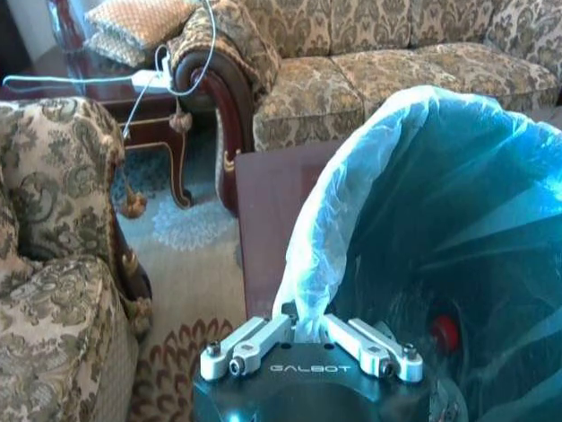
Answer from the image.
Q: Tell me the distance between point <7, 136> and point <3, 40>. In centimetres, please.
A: 145.4 centimetres
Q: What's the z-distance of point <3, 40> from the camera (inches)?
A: 66.6 inches
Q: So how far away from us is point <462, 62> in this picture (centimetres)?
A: 158.4 centimetres
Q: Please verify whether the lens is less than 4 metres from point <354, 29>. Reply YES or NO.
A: YES
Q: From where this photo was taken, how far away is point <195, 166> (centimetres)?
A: 157.5 centimetres
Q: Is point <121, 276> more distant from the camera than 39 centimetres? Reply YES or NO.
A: YES
